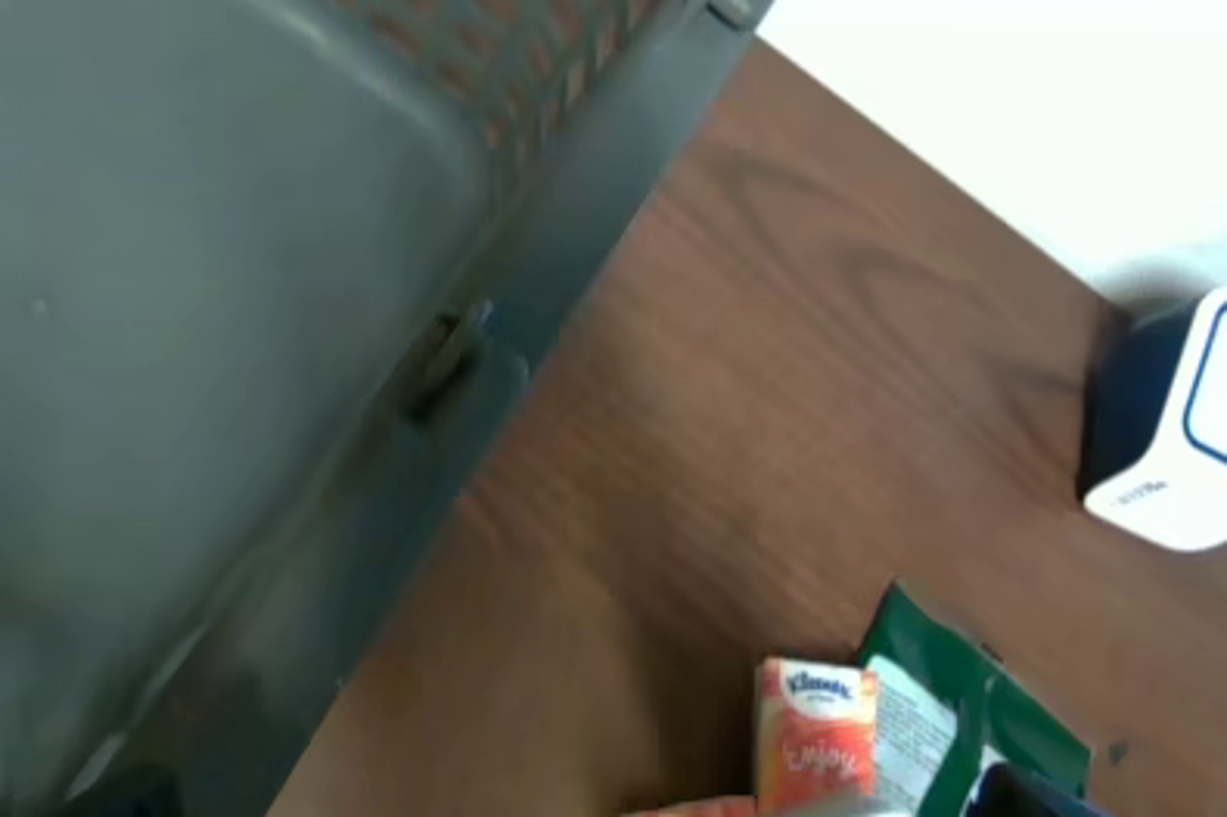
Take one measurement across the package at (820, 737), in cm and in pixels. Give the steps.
True size ~ 5.0 cm
Endpoints: (759, 735), (874, 740)
Size in pixels = sqrt((874 - 759)**2 + (740 - 735)**2) = 115 px
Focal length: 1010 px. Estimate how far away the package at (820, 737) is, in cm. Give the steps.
Distance from the camera = focal length * true size / size in pixels = 1010 * 5.0 / 115 = 43.9 cm
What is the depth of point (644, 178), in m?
0.177
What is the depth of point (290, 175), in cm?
42.9
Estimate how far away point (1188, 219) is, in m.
0.561
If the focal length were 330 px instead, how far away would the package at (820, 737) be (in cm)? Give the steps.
Distance from the camera = focal length * true size / size in pixels = 330 * 5.0 / 115 = 14.3 cm
